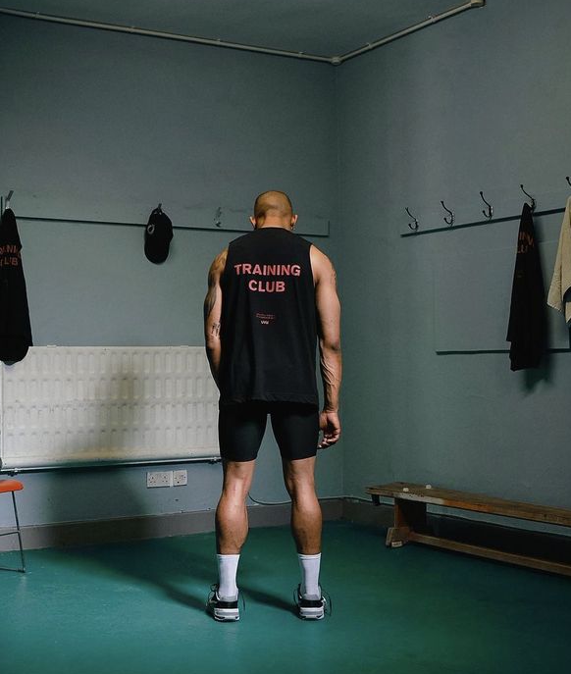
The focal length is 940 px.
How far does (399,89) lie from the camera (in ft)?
19.5

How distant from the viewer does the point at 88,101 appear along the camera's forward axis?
5.63 m

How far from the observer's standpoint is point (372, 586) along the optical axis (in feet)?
14.4

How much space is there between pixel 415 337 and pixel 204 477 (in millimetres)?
1576

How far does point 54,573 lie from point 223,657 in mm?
1672

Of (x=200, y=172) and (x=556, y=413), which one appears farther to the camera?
(x=200, y=172)

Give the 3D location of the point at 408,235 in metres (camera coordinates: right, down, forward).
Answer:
(0.77, -0.63, 5.88)

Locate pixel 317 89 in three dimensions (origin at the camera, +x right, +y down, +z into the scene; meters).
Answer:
(0.22, -1.68, 6.42)

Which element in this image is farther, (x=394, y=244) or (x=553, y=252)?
(x=394, y=244)

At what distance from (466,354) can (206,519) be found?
1885 millimetres

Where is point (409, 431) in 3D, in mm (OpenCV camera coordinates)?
(766, 582, 5842)

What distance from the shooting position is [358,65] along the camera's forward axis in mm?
6288

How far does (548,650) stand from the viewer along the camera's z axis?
135 inches

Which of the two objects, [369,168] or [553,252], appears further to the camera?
[369,168]

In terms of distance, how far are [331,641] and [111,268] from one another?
2.91 m

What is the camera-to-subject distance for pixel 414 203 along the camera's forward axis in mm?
5843

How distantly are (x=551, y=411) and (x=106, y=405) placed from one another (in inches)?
98.7

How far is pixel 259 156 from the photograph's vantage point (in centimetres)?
619

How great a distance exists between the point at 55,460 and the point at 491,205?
9.38ft

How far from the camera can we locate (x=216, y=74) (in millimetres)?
6051

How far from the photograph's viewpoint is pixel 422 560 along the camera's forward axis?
497 cm
